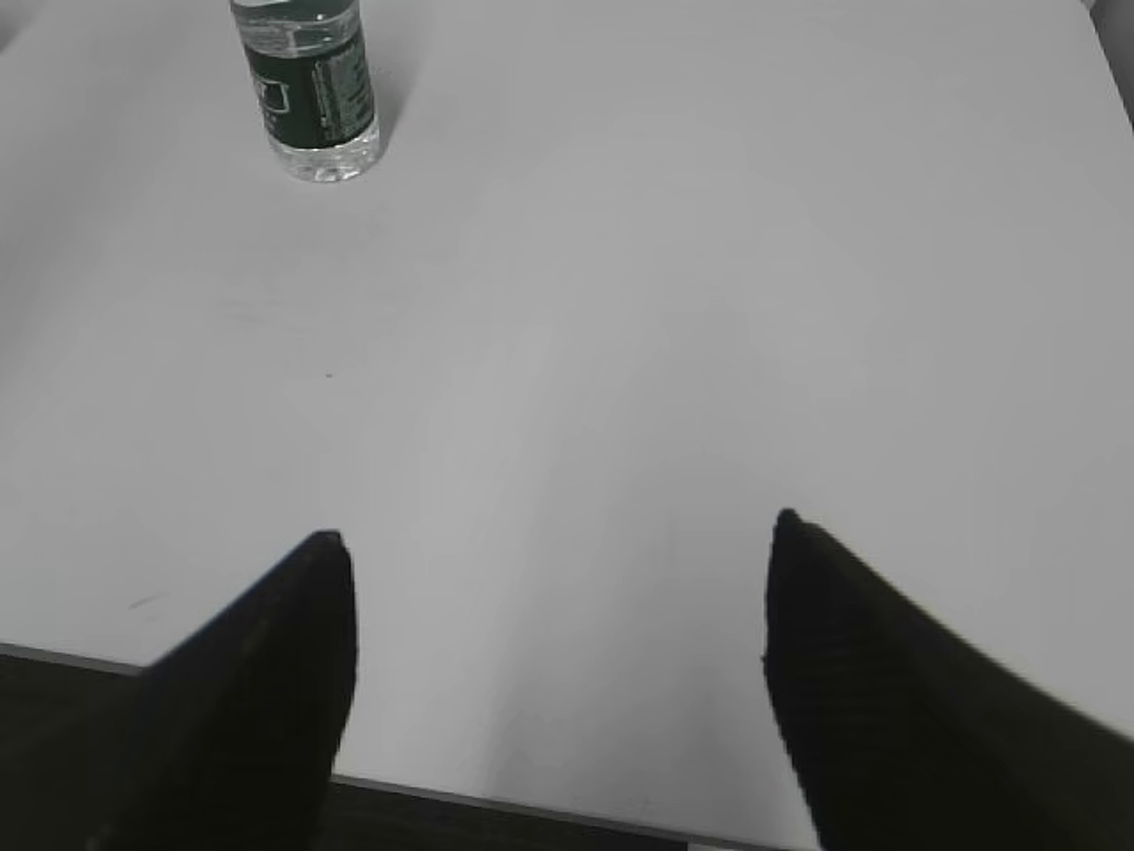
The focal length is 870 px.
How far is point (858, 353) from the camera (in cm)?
43.2
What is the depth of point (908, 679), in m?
0.080
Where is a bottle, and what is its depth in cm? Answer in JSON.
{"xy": [310, 93], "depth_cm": 41.3}
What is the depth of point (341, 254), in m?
0.449
